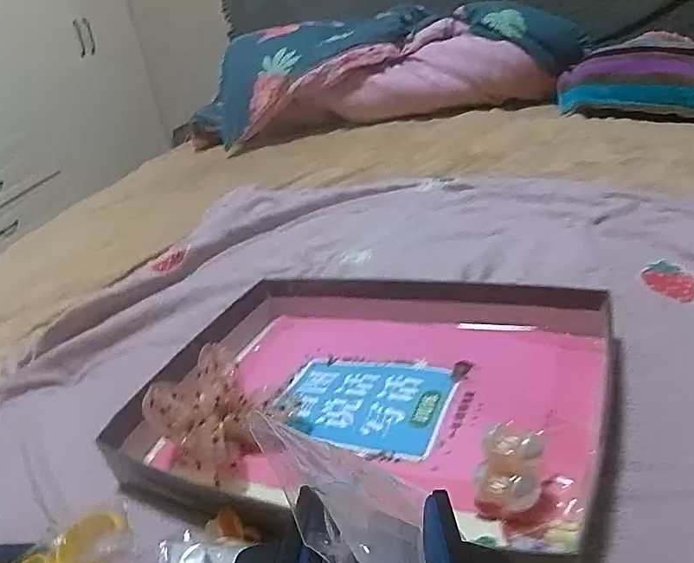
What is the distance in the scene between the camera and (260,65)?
1.38 meters

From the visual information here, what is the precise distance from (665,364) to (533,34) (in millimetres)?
1123

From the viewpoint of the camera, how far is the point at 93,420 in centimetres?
40.9

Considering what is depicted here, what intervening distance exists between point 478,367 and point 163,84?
2947mm

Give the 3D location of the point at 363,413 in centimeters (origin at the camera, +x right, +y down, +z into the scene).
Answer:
(1.1, 8.7, 34.1)

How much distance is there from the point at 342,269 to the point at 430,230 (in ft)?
0.38

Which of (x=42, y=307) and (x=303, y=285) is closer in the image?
(x=303, y=285)

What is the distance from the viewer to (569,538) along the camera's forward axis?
222 millimetres

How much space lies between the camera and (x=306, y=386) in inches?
15.17

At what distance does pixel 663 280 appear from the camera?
410mm

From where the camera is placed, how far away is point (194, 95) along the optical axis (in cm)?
275.2

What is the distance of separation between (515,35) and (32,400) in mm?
1263

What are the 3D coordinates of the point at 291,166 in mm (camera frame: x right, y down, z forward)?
(-118, -246, 1112)

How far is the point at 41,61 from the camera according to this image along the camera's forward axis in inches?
85.38

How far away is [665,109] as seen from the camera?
0.97m

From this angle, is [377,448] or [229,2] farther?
[229,2]

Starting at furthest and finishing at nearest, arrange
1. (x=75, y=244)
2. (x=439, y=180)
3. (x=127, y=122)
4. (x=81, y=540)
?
(x=127, y=122), (x=75, y=244), (x=439, y=180), (x=81, y=540)

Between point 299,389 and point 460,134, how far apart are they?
834 millimetres

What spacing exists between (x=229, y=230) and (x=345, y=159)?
42.9 centimetres

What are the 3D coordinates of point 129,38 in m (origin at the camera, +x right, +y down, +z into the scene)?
(-1.229, -1.431, 2.637)

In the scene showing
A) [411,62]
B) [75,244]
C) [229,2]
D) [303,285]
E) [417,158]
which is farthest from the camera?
[229,2]

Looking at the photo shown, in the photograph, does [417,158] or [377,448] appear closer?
[377,448]

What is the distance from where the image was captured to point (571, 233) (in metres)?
0.52
